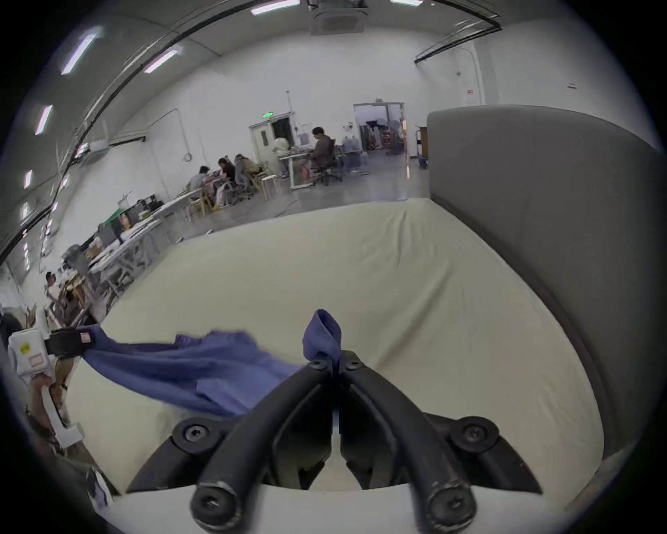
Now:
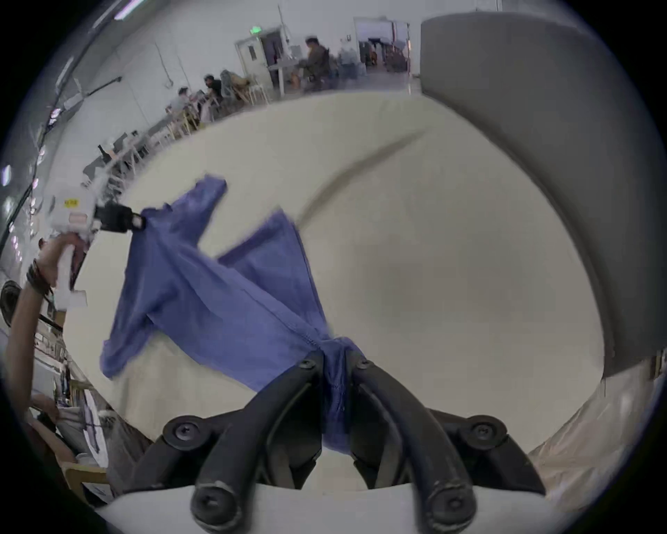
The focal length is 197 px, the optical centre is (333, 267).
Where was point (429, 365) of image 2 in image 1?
out of view
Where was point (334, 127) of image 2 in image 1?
[354, 274]
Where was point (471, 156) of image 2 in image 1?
[496, 303]
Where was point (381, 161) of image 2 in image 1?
[410, 341]
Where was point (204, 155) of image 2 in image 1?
[215, 281]
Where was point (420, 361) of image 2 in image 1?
out of view
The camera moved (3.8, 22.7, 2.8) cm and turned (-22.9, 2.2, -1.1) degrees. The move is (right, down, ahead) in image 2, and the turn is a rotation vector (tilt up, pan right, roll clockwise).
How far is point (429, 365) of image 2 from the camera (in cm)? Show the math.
Same point in image 1: out of view, so can't triangulate
Depth by eye ≈ 18.7 cm
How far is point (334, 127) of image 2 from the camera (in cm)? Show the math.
Same point in image 1: (354, 274)
Lens distortion: too large to triangulate
Depth by eye ≈ 51.0 cm
